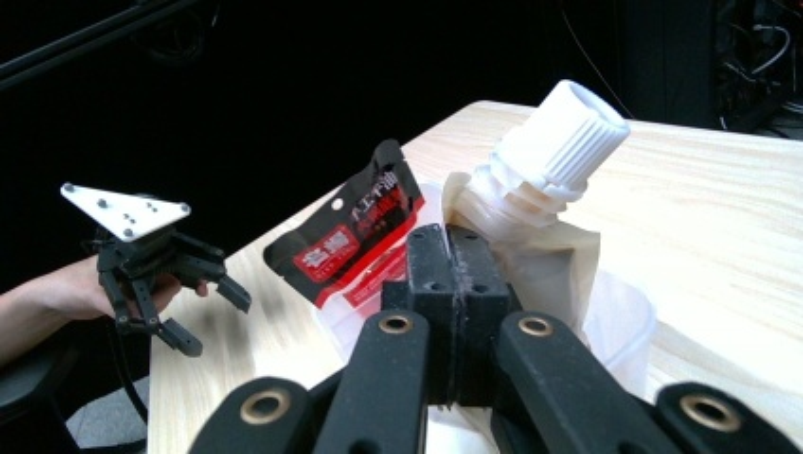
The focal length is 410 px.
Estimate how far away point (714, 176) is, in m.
0.357
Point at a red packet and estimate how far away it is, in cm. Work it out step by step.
Pixel: (355, 231)
Edge pixels: (289, 284), (410, 174)
Span in the image = √((410 - 289)² + (284 - 174)²) = 164 px
Actual span ≈ 11.2 cm
Distance from the camera = focal length · actual span / span in the image = 410 · 11.2 / 164 = 28.0 cm
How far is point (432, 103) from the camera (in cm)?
128.2
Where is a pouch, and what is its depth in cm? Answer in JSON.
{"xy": [540, 190], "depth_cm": 9.2}
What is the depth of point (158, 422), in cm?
37.9
